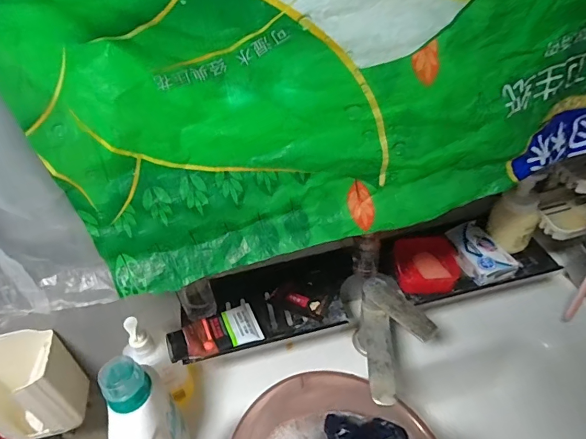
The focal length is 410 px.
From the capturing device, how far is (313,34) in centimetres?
28.1

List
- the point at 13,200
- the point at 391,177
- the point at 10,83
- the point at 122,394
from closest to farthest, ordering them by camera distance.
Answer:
the point at 10,83
the point at 13,200
the point at 391,177
the point at 122,394

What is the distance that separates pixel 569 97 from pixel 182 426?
639 millimetres

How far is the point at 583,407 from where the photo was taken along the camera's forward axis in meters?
0.714

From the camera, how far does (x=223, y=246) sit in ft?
1.245

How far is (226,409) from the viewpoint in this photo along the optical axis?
0.671 m

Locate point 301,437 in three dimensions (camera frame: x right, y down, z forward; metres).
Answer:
(0.013, 0.361, 0.691)

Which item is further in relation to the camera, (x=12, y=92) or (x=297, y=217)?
(x=297, y=217)

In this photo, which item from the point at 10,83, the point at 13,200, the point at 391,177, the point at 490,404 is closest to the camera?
the point at 10,83

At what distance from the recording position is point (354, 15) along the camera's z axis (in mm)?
281

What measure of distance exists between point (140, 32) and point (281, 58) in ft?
0.317

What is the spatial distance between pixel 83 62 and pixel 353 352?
63.1 cm

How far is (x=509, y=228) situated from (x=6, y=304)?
2.167ft

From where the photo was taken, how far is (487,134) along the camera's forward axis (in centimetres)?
37.4

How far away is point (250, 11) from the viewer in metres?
0.264

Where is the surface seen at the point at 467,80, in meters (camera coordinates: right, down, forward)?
(0.141, -0.114, 0.336)

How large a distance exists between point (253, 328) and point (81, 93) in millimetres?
424

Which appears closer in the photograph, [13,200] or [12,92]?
[12,92]

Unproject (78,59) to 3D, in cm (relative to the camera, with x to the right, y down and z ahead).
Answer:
(-14.5, -10.8, 26.4)

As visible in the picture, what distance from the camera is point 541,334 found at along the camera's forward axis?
2.493ft

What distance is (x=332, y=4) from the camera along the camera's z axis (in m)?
0.274

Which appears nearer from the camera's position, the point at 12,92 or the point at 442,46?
the point at 12,92

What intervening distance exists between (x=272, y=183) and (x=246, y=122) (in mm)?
62
